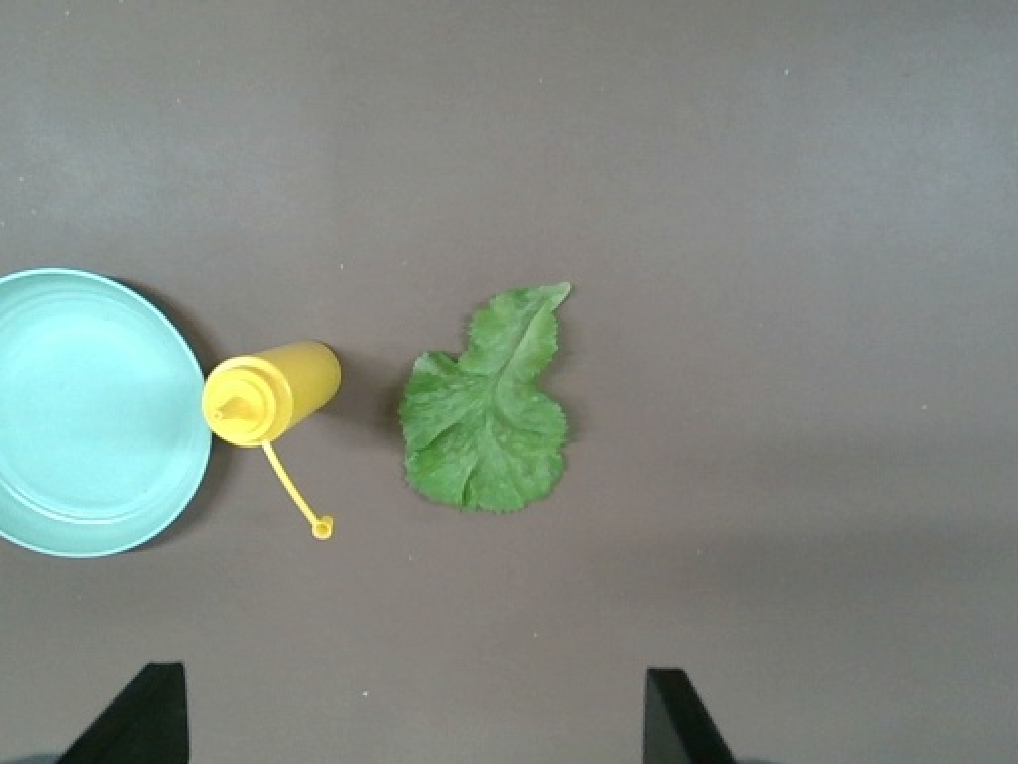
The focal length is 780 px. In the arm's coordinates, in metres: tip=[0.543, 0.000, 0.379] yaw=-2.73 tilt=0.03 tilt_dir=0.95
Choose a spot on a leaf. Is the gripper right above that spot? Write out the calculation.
Leaf: pixel (484, 434)
Where the gripper would land: (469, 417)
Offset right in the image ≈ 0.010 m
Offset up in the image ≈ -0.012 m
Image right, in the arm's axes = (cos(yaw), sin(yaw)) = (cos(-2.73), sin(-2.73)) = (-0.916, -0.400)
Image up, in the arm's axes = (-sin(yaw), cos(yaw)) = (0.400, -0.916)
Move = offset right × image right + offset up × image up = 0.010 × (-0.916, -0.400) + (-0.012) × (0.400, -0.916) = (-0.014, 0.007) m
Goal = tip + move = (0.543, 0.000) + (-0.014, 0.007) = (0.529, 0.007) m
Length of the move = √((-0.014)² + 0.007²) = 0.016 m
Lined up (within 0.02 m)? 0.016 < 0.02, so yes
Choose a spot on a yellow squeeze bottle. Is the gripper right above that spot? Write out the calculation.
Yellow squeeze bottle: pixel (261, 394)
Where the gripper would land: (469, 417)
Offset right in the image ≈ -0.100 m
Offset up in the image ≈ 0.034 m
Image right, in the arm's axes = (cos(yaw), sin(yaw)) = (cos(-2.73), sin(-2.73)) = (-0.916, -0.400)
Image up, in the arm's axes = (-sin(yaw), cos(yaw)) = (0.400, -0.916)
Move = offset right × image right + offset up × image up = -0.100 × (-0.916, -0.400) + 0.034 × (0.400, -0.916) = (0.105, 0.009) m
Goal = tip + move = (0.543, 0.000) + (0.105, 0.009) = (0.648, 0.009) m
Length of the move = √(0.105² + 0.009²) = 0.105 m
Lined up (within 0.02 m)? 0.105 ≥ 0.02, so no
